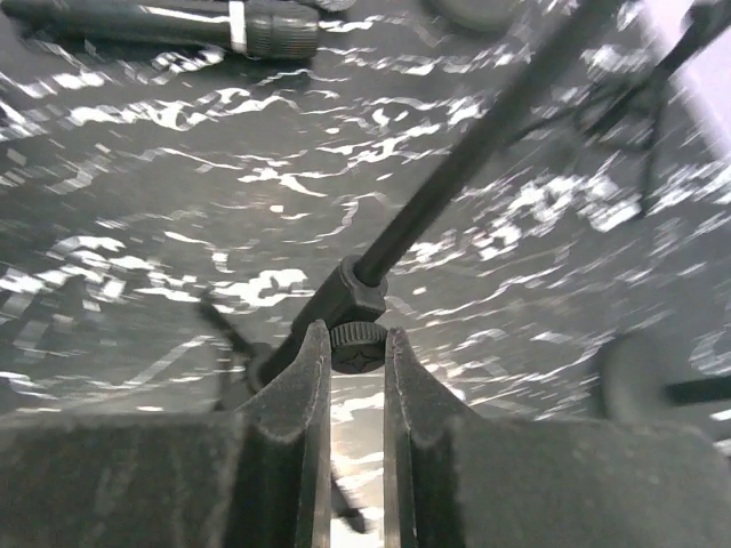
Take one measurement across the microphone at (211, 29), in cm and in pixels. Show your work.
Actual span ≈ 20.7 cm
Edges: (50, 29), (318, 29)
Span in pixels = 318 - 50 = 268 px
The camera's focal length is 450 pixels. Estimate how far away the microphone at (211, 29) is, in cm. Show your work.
Depth = focal length · actual span / span in pixels = 450 · 20.7 / 268 = 34.8 cm
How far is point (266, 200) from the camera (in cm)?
34.4
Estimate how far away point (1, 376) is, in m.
0.263
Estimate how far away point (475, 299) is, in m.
0.358
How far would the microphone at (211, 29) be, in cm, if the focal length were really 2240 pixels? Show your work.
Depth = focal length · actual span / span in pixels = 2240 · 20.7 / 268 = 173.0 cm
